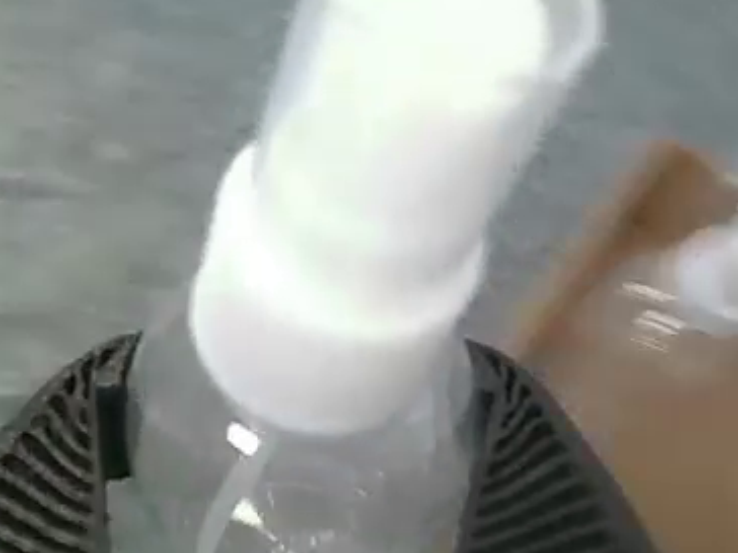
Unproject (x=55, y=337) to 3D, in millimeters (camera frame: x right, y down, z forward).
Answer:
(-115, 22, 335)

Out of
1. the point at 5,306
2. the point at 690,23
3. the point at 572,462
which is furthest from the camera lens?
the point at 690,23

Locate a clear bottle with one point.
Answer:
[325,389]

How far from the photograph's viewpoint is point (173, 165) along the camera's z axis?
1.234 feet

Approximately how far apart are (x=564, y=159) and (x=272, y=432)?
36.3 cm

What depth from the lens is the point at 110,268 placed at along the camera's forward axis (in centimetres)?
35.1

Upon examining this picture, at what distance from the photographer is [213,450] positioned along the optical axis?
0.109 meters

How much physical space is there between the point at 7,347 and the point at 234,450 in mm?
250

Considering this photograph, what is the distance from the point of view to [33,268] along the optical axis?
34.6 cm

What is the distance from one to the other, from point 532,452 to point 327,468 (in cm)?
2.4

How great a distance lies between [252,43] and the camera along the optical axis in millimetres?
416

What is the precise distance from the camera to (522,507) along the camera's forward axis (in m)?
0.100

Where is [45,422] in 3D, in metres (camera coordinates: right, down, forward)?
(-0.038, 0.017, 0.109)

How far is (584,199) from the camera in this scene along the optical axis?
1.430 ft

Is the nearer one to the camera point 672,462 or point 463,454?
point 463,454

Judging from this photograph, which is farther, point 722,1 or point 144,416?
point 722,1

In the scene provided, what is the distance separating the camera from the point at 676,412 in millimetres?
380

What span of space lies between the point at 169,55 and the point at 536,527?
0.346 metres
